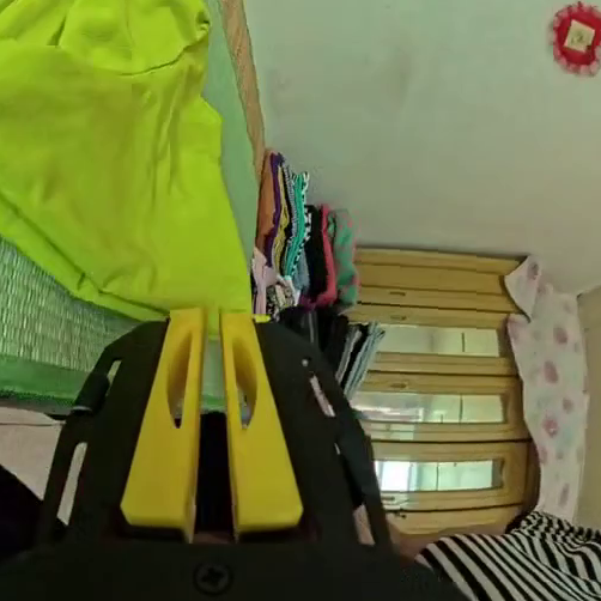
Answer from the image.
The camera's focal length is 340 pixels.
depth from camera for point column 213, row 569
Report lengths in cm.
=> 4 cm
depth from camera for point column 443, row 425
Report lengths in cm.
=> 195 cm
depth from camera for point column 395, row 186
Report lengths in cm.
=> 168 cm
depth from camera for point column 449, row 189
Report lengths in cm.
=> 167 cm
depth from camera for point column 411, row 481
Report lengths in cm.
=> 185 cm
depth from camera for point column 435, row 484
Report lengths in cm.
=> 186 cm
